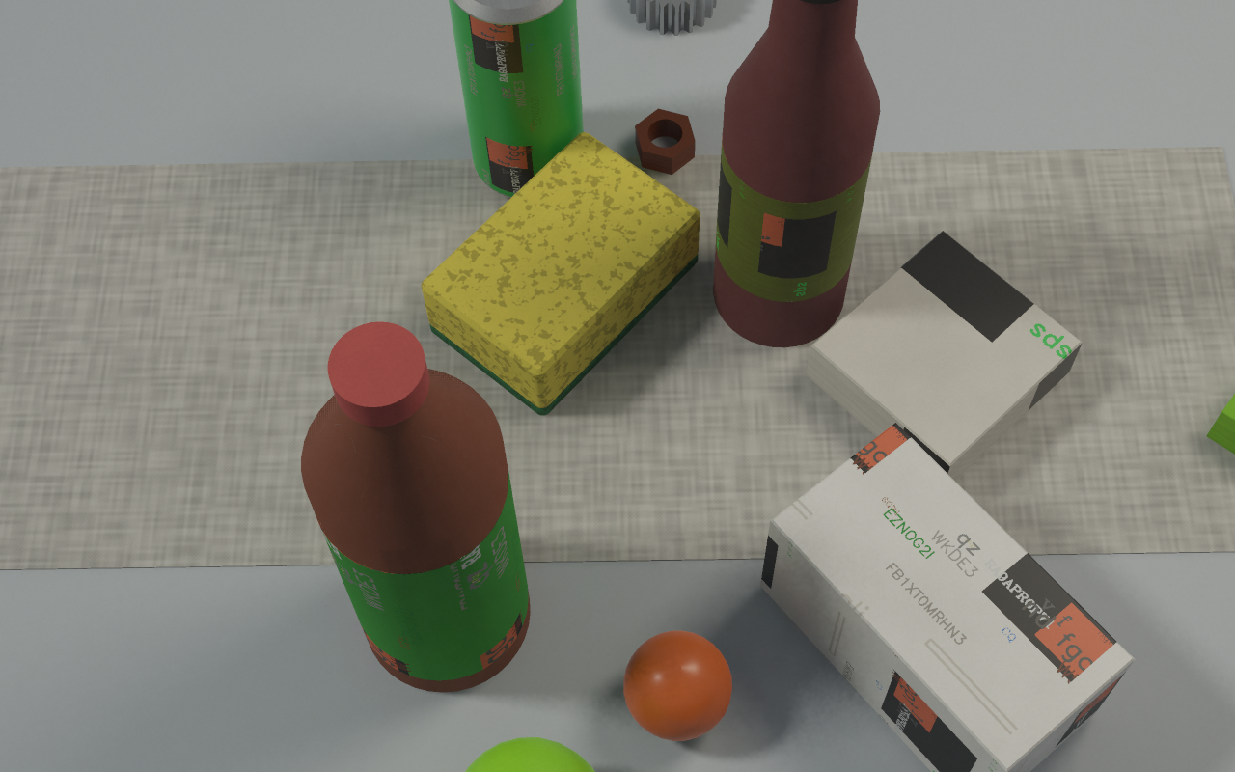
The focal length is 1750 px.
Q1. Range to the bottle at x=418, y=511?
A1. 0.570 metres.

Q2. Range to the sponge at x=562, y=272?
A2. 0.756 metres.

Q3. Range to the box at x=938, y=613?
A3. 0.649 metres.

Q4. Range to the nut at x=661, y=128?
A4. 0.832 metres.

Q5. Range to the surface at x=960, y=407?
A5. 0.735 metres.

